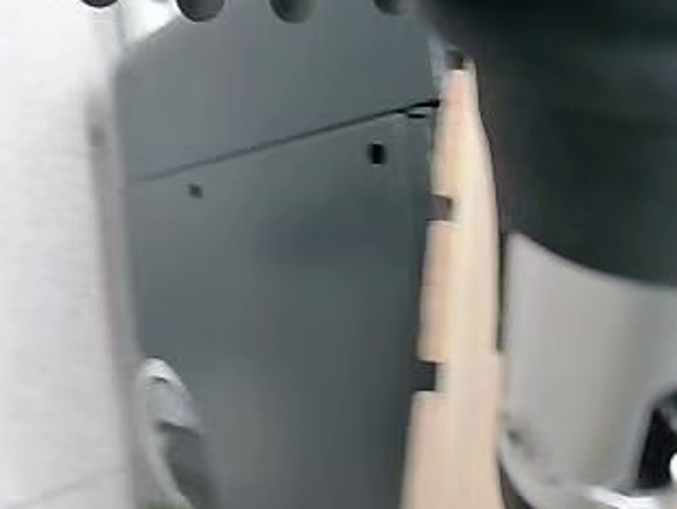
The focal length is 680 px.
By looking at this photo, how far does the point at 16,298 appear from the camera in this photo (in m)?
0.598

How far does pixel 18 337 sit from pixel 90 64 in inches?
10.90

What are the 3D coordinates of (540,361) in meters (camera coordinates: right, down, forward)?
(0.022, 0.012, 0.079)

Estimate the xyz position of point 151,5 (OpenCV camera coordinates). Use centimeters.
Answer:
(-19.0, -25.4, 66.7)

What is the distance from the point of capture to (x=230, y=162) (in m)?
0.432

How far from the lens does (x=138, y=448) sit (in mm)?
610

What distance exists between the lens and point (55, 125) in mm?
629

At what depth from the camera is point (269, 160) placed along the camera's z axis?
39.1 centimetres

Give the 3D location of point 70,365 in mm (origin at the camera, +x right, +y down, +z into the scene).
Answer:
(-252, 105, 626)

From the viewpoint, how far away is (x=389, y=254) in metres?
0.318

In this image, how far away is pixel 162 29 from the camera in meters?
0.501

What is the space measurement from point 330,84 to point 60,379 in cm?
43.0

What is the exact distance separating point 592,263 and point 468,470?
7.11 inches

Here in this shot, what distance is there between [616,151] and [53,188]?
63.9 cm

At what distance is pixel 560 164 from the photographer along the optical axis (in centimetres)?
6.4

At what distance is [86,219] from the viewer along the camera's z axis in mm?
644

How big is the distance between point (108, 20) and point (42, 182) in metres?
0.186
